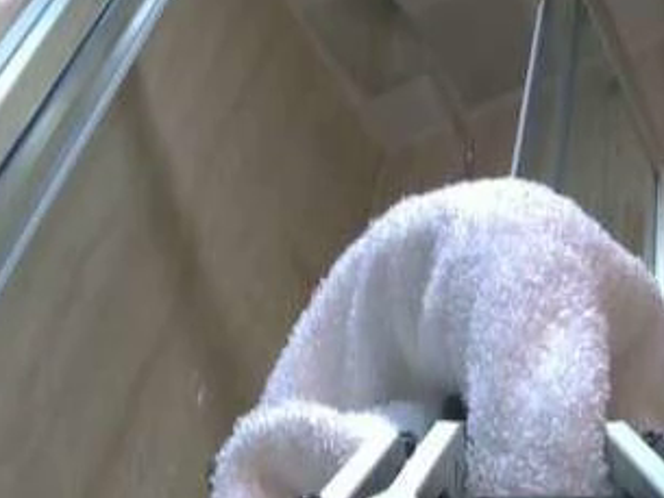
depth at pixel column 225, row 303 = 1.6 m
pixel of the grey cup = No grey cup in this image
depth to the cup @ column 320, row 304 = Not found
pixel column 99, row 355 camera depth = 1.4 m
